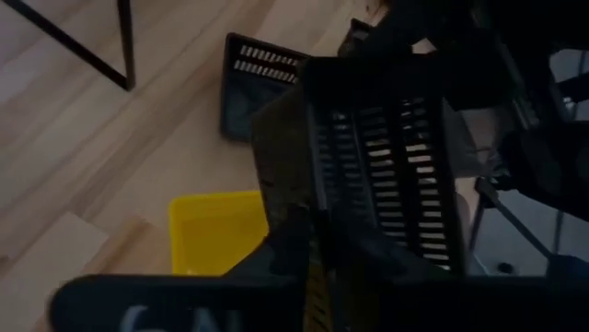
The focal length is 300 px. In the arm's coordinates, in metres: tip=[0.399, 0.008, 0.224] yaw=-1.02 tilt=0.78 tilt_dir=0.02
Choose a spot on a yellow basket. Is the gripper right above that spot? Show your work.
Yellow basket: at (216, 230)
Spot straight below the gripper: (208, 248)
Gap right in the image ≈ 0.007 m
Gap up in the image ≈ 0.018 m
Image right, in the arm's axes = (cos(yaw), sin(yaw)) = (cos(-1.02), sin(-1.02)) = (0.523, -0.852)
Image up, in the arm's axes = (-sin(yaw), cos(yaw)) = (0.852, 0.523)
Move = gap right × image right + gap up × image up = 0.007 × (0.523, -0.852) + 0.018 × (0.852, 0.523) = (0.019, 0.003) m
Target = tip + move = (0.399, 0.008) + (0.019, 0.003) = (0.418, 0.011) m
Length of the move = √(0.019² + 0.003²) = 0.019 m
Lined up (within 0.02 m)? 0.019 < 0.02, so yes
